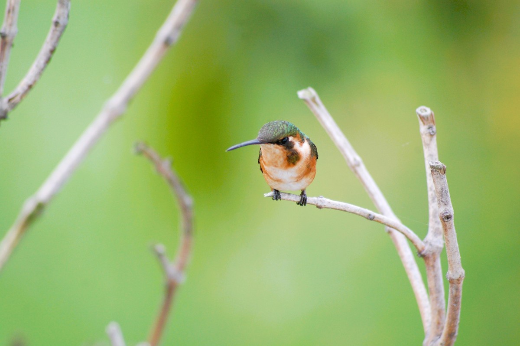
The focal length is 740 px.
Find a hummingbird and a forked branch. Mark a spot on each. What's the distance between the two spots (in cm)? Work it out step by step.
Hummingbird: pixel (285, 158), depth: about 33.3 cm
Forked branch: pixel (372, 195), depth: about 36.4 cm
Offset across the image: about 4.8 cm
Depth offset = 36.4 - 33.3 = 3.1 cm
Straight-line distance = sqrt(offset across the image^2 + depth offset^2) = sqrt(4.8^2 + 3.1^2) = 5.7 cm
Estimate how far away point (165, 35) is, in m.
0.25
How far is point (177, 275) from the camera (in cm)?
36.5
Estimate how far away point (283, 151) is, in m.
0.33
